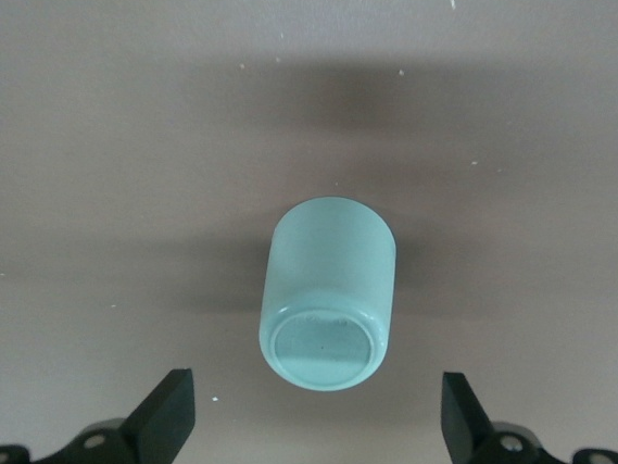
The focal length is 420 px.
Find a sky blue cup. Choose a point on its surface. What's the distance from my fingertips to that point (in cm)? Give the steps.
Where the fingertips would meet: pixel (322, 381), depth ≈ 16.4 cm
Sky blue cup: pixel (331, 262), depth ≈ 19.4 cm
Forward = object depth - fingertip depth = 19.4 - 16.4 = 3.0 cm
Right of the fingertips ≈ 0.2 cm
Down from the fingertips ≈ -4.4 cm
Straight-line distance = sqrt(forward^2 + right^2 + down^2) = sqrt(3.0^2 + 0.2^2 + (-4.4)^2) = 5.3 cm
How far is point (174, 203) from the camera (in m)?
0.24
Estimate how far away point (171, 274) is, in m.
0.26
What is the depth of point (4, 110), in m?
0.22
